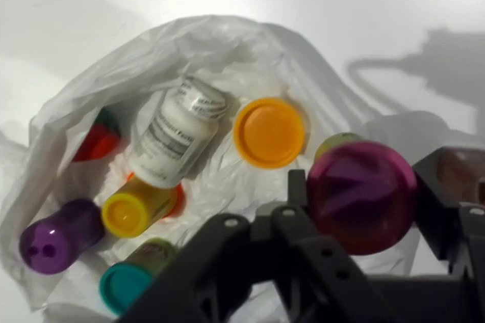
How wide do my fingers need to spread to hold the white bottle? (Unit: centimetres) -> approx. 4 centimetres
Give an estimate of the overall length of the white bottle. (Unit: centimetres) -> approx. 9 centimetres
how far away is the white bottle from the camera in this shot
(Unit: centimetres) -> approx. 28 centimetres
